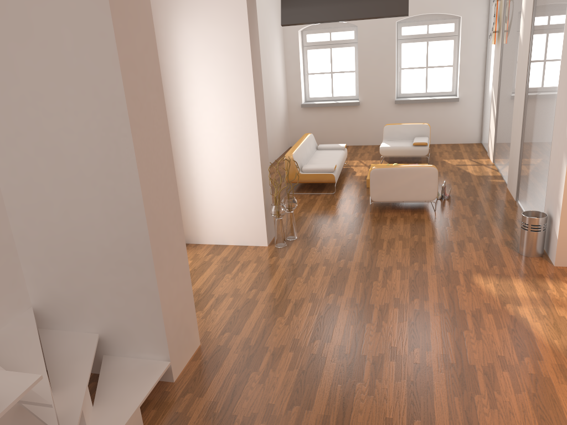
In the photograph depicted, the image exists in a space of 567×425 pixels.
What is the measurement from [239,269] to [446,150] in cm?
644

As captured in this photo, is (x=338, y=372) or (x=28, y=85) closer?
(x=28, y=85)

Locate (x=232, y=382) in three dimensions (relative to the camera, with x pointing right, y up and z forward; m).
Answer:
(-0.38, -1.27, 3.66)

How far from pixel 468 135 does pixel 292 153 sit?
481 centimetres

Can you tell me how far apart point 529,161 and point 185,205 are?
4.43m

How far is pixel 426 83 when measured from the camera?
10888 mm

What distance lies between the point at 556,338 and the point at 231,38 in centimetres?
423

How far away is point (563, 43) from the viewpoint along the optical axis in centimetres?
487

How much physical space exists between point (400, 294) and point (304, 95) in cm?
777

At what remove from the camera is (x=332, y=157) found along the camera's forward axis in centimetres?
877

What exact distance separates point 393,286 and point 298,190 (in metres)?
3.65

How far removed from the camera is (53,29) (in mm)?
2987

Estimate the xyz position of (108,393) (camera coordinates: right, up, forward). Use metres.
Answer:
(-1.20, -1.24, 3.36)

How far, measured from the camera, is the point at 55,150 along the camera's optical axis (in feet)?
10.8

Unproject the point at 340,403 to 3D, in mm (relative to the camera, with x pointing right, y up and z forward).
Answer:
(394, -1315, 3375)

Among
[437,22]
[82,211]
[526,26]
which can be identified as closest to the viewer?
[82,211]

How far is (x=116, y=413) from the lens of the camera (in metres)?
3.17

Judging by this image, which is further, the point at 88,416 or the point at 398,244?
the point at 398,244

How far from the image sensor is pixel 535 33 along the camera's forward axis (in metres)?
6.08

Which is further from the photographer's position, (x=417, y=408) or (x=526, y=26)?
(x=526, y=26)

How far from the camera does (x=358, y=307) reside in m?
4.56

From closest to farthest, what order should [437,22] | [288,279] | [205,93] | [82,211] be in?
1. [82,211]
2. [288,279]
3. [205,93]
4. [437,22]

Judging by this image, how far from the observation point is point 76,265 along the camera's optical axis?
3.57m
